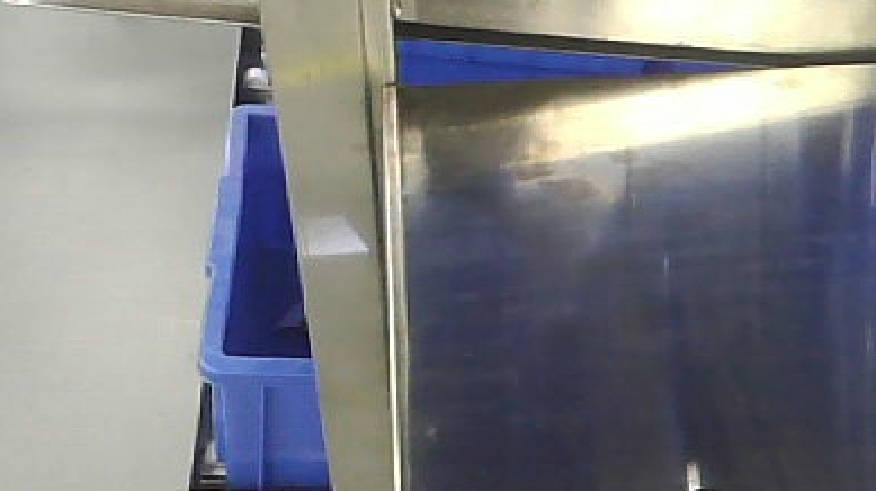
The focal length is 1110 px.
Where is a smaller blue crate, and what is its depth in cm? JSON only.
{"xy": [257, 365], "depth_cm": 80.3}
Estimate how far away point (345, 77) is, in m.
0.560
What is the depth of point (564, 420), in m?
0.402
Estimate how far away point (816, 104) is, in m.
0.558
